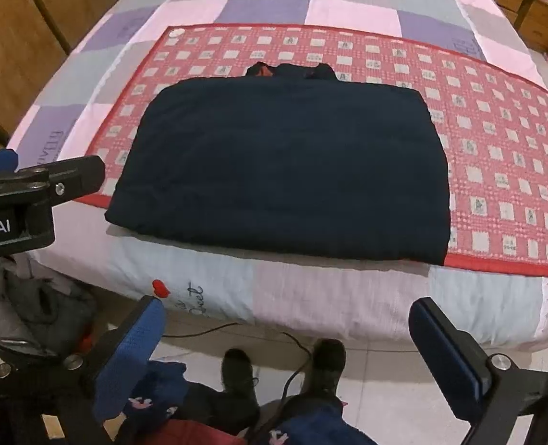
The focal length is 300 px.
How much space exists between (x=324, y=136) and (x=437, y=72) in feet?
1.279

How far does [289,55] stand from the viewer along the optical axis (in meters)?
0.565

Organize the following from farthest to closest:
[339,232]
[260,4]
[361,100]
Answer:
[260,4] → [361,100] → [339,232]

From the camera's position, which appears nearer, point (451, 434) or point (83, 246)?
point (83, 246)

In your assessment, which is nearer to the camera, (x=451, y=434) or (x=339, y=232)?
(x=339, y=232)

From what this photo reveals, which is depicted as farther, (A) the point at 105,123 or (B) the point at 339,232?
(A) the point at 105,123

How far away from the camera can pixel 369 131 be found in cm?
40.1

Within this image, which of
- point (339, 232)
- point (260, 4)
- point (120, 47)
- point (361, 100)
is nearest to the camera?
point (339, 232)

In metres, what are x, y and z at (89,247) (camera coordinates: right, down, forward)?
(-0.288, 0.041, 0.395)

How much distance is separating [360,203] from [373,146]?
0.095 m

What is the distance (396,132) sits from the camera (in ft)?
1.308

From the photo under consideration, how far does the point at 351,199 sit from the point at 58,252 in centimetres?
46.9

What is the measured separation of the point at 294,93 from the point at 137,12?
787mm

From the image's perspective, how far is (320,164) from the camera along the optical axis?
380 mm

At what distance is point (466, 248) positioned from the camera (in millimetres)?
351

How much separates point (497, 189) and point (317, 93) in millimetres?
344

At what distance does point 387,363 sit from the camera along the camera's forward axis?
831 millimetres

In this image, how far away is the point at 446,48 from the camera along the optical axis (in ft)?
2.293

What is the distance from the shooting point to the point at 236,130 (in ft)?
1.337

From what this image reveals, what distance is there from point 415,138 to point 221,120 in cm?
29.2

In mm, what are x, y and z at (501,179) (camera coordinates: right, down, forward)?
(389, -71, 392)

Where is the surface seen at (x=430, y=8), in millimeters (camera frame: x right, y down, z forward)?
(598, -828, 799)

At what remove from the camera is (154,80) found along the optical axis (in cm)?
55.6
